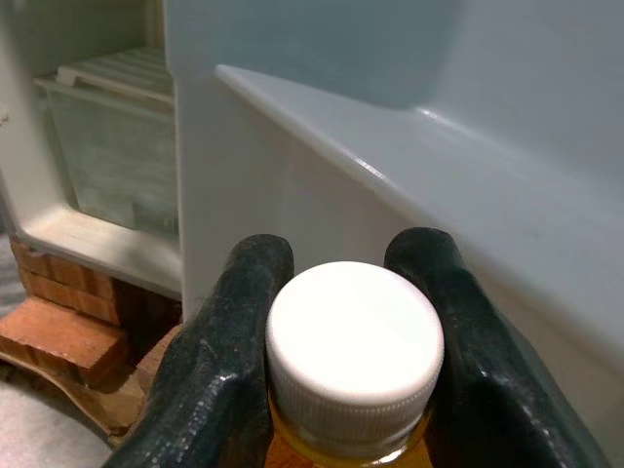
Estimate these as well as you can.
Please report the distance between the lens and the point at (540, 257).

Around 11.0 centimetres.

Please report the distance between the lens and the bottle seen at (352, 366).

Around 5.7 centimetres.

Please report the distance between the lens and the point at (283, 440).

Around 6.6 centimetres.

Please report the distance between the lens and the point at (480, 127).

Around 17.3 centimetres.

